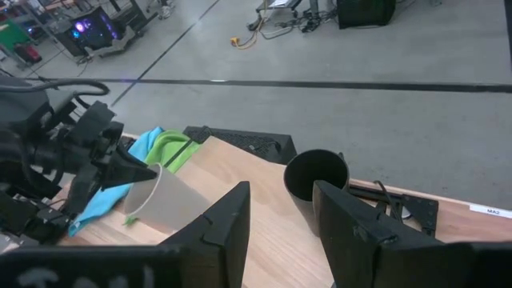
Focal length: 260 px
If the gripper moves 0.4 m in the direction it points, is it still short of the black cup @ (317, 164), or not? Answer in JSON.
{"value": false}

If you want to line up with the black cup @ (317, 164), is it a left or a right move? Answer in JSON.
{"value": "right"}

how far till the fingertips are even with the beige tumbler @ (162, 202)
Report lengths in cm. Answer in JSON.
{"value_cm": 23.2}

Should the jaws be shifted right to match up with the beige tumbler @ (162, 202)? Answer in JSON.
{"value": false}

